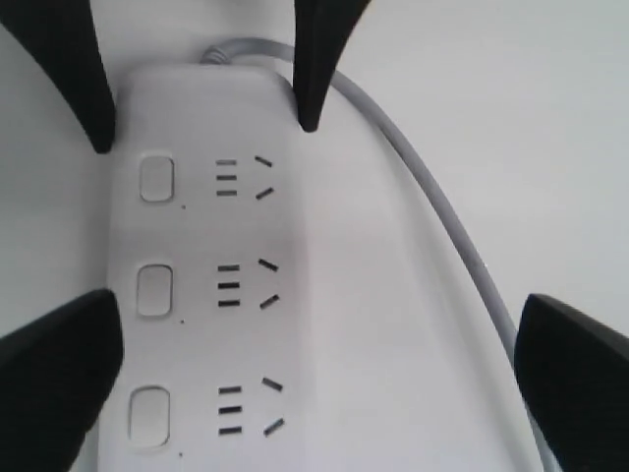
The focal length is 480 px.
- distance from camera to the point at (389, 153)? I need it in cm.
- 23.2 centimetres from the camera.
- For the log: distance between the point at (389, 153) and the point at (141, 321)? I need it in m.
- roughly 0.133 metres
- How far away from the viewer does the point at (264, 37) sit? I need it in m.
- 0.239 metres, roughly.
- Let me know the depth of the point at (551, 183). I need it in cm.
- Estimated at 24.7 centimetres.
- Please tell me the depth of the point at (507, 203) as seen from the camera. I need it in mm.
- Roughly 238 millimetres from the viewpoint.
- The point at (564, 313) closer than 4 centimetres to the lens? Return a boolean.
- false
